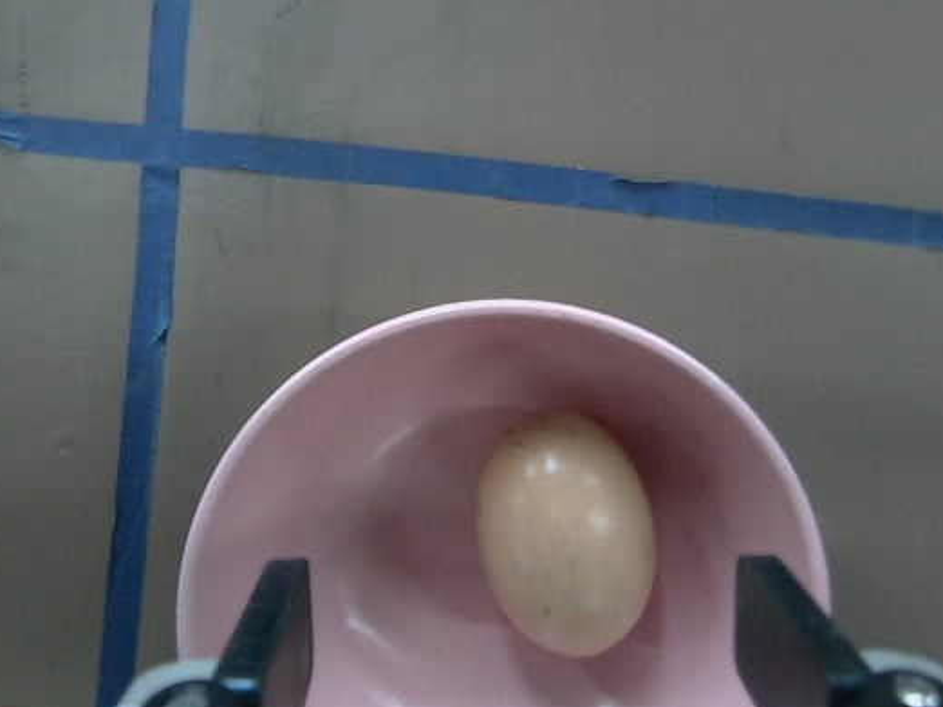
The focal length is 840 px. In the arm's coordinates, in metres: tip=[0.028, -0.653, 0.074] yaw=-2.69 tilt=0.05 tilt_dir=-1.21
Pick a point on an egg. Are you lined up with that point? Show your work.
Egg: at (568, 532)
Spot straight below the gripper: (507, 528)
Error right in the image ≈ 0.013 m
Error up in the image ≈ 0.000 m
Image right, in the arm's axes = (cos(yaw), sin(yaw)) = (cos(-2.69), sin(-2.69)) = (-0.900, -0.436)
Image up, in the arm's axes = (-sin(yaw), cos(yaw)) = (0.436, -0.900)
Move = error right · image right + error up · image up = 0.013 · (-0.900, -0.436) + 0.000 · (0.436, -0.900) = (-0.012, -0.006) m
Target = tip + move = (0.028, -0.653) + (-0.012, -0.006) = (0.016, -0.659) m
Length of the move = √((-0.012)² + (-0.006)²) = 0.013 m
Lined up (within 0.02 m)? 0.013 < 0.02, so yes
